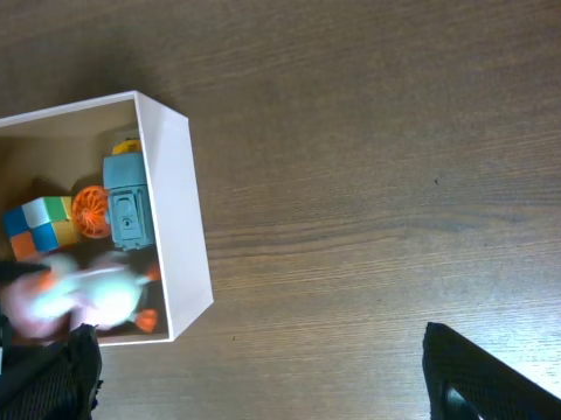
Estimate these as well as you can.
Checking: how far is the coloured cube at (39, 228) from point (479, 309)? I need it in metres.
0.405 m
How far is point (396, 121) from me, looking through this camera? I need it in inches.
13.7 in
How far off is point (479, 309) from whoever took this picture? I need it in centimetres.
34.7 cm
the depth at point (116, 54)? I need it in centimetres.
37.6 cm
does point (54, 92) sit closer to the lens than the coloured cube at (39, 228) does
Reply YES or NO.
NO
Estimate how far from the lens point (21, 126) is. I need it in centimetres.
29.8 cm
